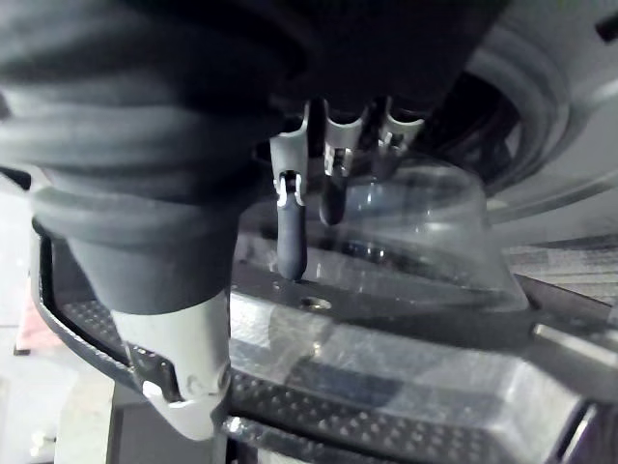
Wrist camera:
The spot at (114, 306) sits 61 mm from the camera.
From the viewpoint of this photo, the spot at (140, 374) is 72 mm away.
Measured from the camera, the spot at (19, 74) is 41 mm away.
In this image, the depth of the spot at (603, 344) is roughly 101 mm.
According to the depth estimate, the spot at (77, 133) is 43 mm from the camera.
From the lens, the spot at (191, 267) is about 58 mm away.
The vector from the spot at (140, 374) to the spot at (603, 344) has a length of 150 mm.
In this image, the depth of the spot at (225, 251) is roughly 61 mm.
